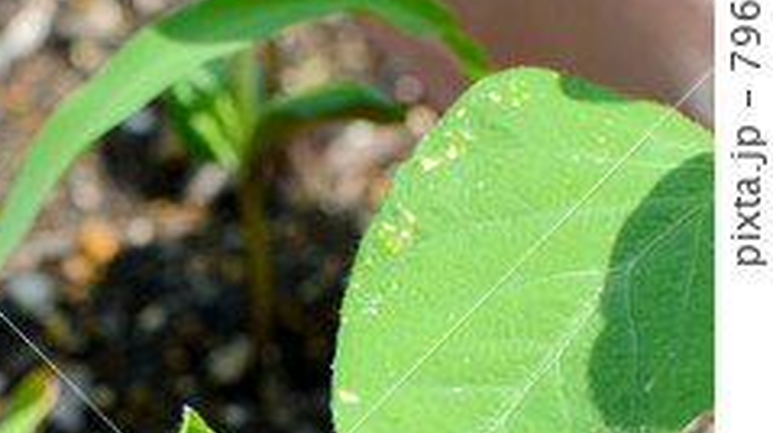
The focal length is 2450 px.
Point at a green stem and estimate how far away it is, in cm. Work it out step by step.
Position in the image: (253, 214)
Endpoints: (244, 50), (260, 366)
Span in the image = √((260 - 244)² + (366 - 50)²) = 316 px
True span ≈ 4.3 cm
Distance = focal length · true span / span in the image = 2450 · 4.3 / 316 = 33.3 cm
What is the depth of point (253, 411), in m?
0.340
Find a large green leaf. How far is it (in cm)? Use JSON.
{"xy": [169, 66], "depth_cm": 28.3}
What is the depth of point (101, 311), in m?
0.354
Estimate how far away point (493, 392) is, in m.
0.246
